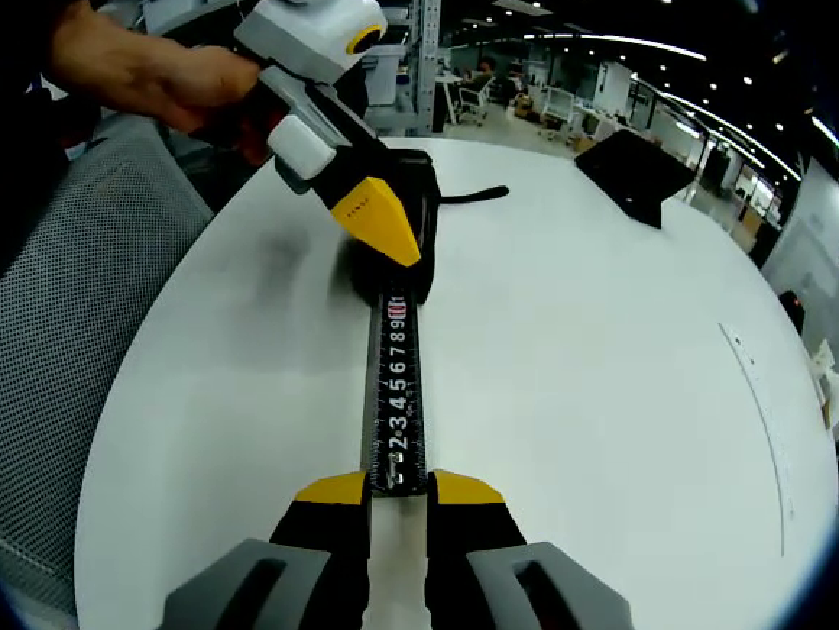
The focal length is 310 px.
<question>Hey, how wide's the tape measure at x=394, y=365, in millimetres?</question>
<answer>24mm</answer>
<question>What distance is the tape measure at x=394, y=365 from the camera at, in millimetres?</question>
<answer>145mm</answer>
